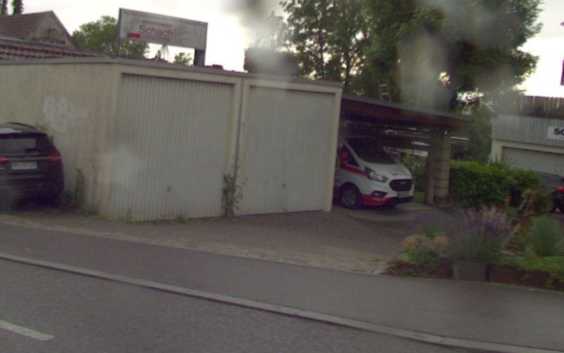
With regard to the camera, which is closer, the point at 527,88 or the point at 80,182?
the point at 80,182

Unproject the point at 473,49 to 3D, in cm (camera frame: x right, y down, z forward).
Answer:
(546, -358, 1947)

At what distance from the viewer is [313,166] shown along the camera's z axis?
1484 cm

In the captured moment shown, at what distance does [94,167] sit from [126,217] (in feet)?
3.46

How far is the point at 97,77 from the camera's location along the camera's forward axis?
1125cm

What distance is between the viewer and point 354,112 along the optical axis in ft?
58.0

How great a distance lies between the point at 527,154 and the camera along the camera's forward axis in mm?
30858

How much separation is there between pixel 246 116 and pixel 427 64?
853cm

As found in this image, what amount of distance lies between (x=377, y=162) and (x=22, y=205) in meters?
9.74

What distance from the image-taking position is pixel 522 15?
19134 mm

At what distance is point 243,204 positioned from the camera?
44.6 ft

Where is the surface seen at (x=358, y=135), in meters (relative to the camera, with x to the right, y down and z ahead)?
(2.09, -1.13, 18.73)

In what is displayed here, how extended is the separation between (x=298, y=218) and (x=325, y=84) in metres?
2.97

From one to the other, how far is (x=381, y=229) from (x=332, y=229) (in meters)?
1.66

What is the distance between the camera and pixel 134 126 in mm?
11429

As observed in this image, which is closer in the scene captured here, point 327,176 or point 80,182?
point 80,182

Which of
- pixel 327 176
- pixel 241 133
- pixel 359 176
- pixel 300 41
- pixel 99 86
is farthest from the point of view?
pixel 300 41

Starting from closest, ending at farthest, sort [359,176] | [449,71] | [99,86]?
[99,86]
[359,176]
[449,71]

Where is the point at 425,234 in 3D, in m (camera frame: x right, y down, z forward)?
(3.26, 1.26, 15.87)

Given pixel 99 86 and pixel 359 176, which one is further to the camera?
pixel 359 176

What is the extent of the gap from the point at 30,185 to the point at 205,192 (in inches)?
137

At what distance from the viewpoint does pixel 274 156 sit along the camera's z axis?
14.0 metres

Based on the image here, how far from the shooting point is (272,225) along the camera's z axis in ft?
42.7
